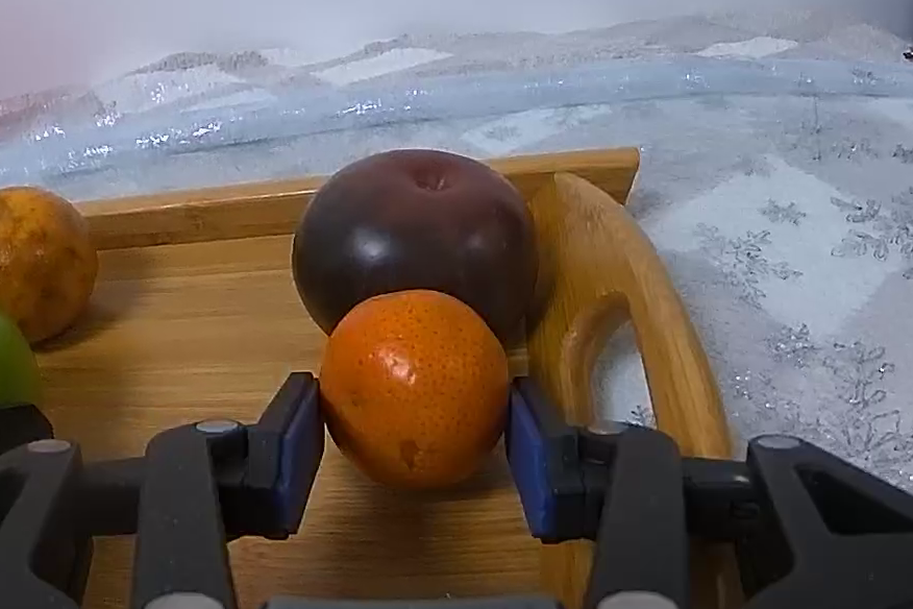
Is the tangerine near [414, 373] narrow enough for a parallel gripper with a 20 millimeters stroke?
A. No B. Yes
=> A
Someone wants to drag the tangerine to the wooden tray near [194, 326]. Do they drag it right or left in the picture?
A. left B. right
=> A
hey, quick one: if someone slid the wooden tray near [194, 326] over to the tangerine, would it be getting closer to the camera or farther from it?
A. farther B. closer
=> B
